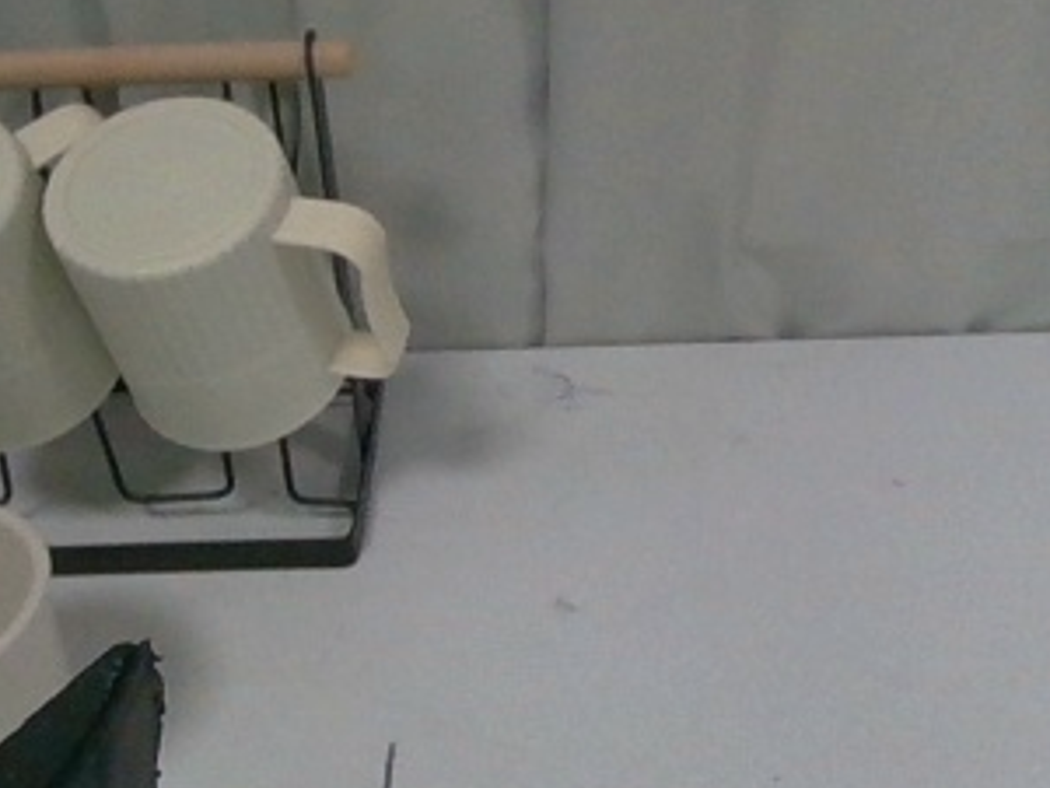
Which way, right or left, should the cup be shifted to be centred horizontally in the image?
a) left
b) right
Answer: b) right
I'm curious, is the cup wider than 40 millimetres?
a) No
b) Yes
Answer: b) Yes
